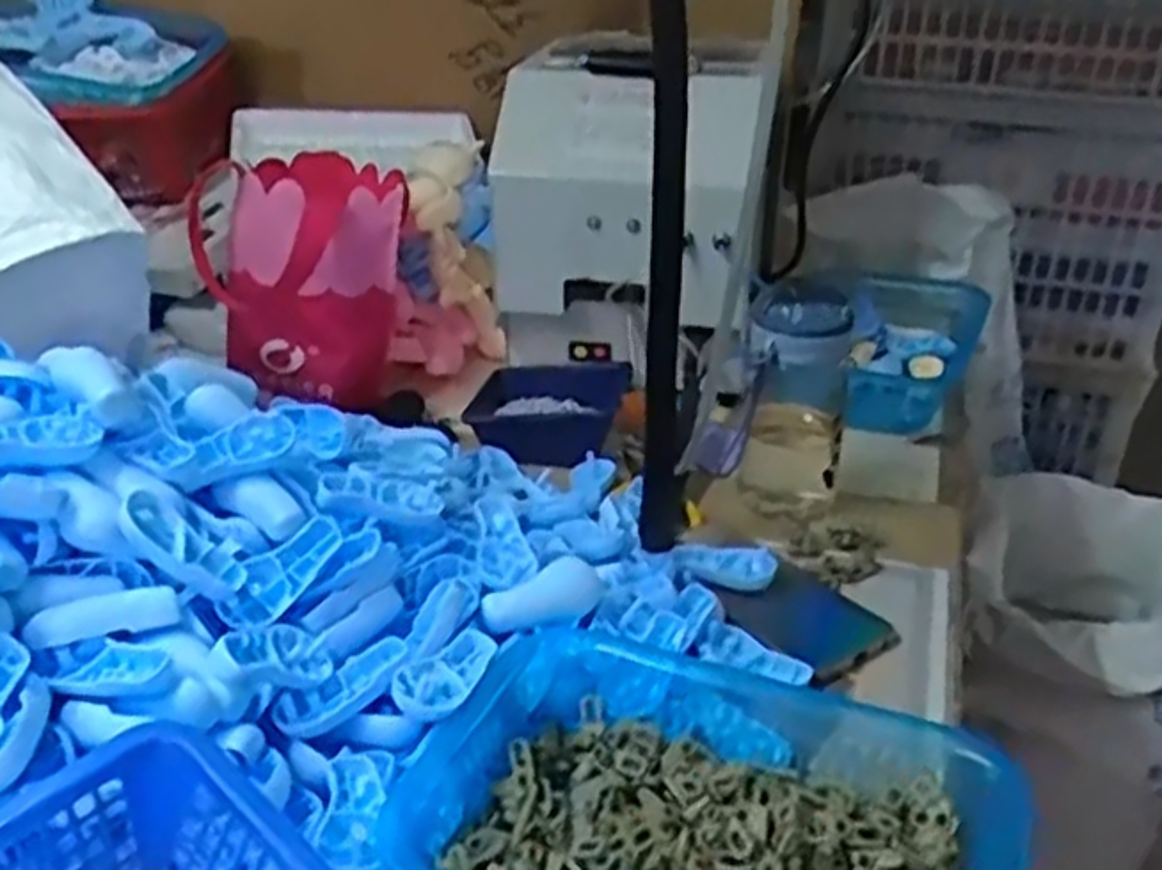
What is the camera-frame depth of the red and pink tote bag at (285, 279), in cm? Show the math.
Edge pixels: (318, 150), (318, 401)
Real size across the line of sight ≈ 21.5 cm
Size in pixels = 401 - 150 = 251 px
Focal length ≈ 1100 px
Distance = focal length * real size / size in pixels = 1100 * 21.5 / 251 = 94.2 cm
